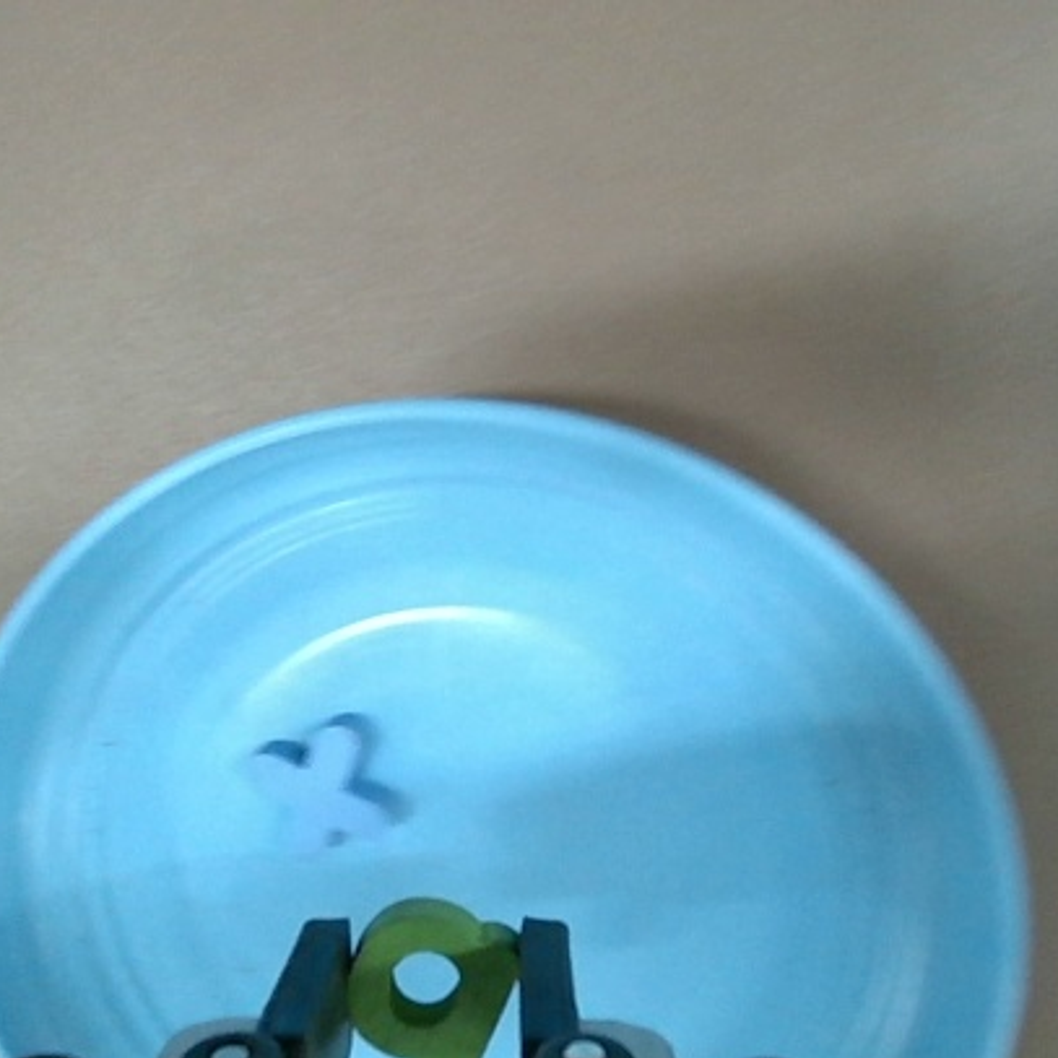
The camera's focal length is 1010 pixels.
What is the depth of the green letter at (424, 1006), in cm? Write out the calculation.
Actual span ≈ 2.3 cm
Endpoints: (351, 974), (491, 1037)
Span in the image = √((491 - 351)² + (1037 - 974)²) = 154 px
Depth = focal length × actual span / span in the image = 1010 × 2.3 / 154 = 15.1 cm
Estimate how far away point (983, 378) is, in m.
0.171
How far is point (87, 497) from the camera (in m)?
0.200
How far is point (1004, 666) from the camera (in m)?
0.183
